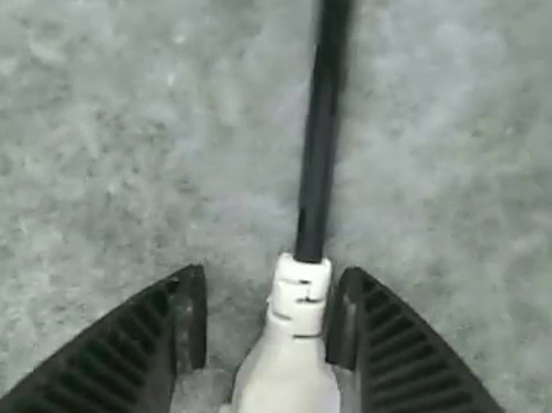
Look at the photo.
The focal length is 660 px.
Depth estimate for the white two-prong plug at pixel (x=285, y=388), please.
12.0 cm
I need to know which of the point at (x=81, y=45) and the point at (x=374, y=242) is farther from the camera.
The point at (x=374, y=242)
What's the straight distance from the white two-prong plug at pixel (x=285, y=388) over to the point at (x=276, y=337)?
0.9 cm
I need to know if the point at (x=203, y=54) is closer than 4.9 cm to the camera.
No
How far away does the point at (x=276, y=337) sit from the point where this was shot?
11.9 cm
Camera-to-point at (x=196, y=41) range?
10.4 cm
